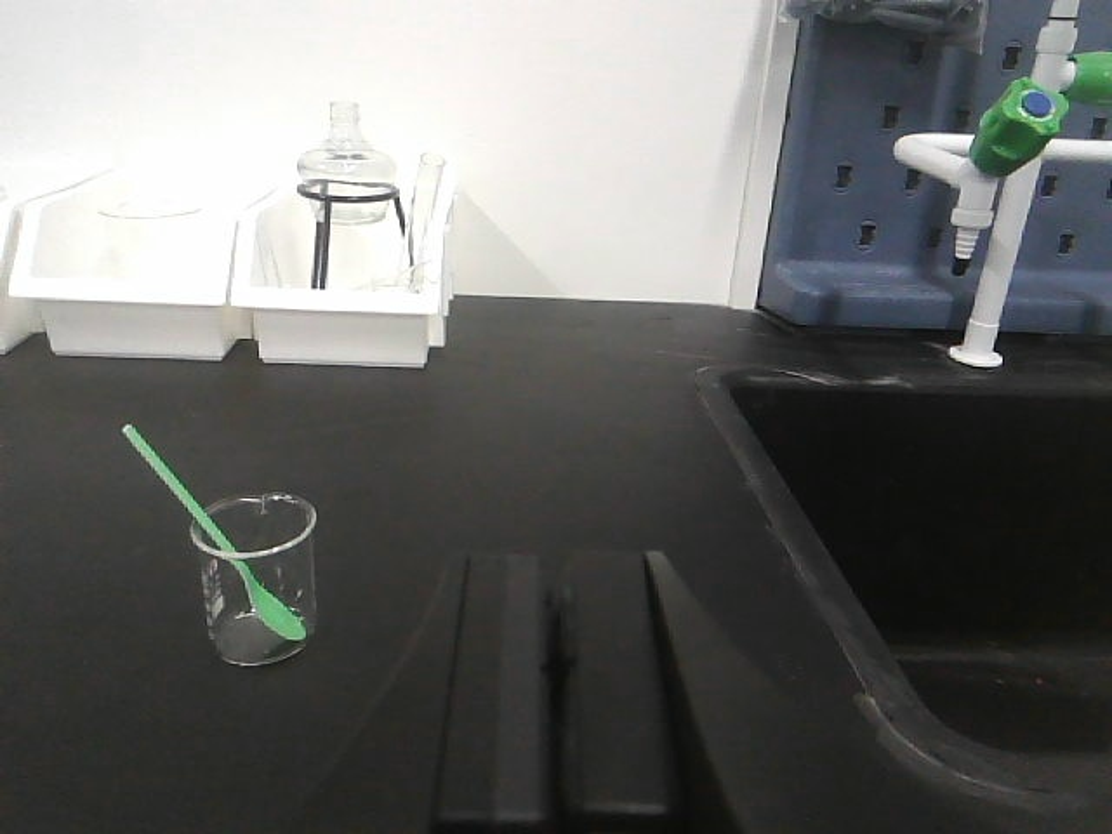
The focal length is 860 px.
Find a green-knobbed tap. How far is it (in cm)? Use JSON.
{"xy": [1017, 122], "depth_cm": 49.7}
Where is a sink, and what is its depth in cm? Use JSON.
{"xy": [939, 523], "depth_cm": 75.9}
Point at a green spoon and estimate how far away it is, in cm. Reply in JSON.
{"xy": [211, 523], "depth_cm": 36.4}
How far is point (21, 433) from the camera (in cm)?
55.0
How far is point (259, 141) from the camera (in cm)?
81.7
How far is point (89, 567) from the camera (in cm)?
42.6
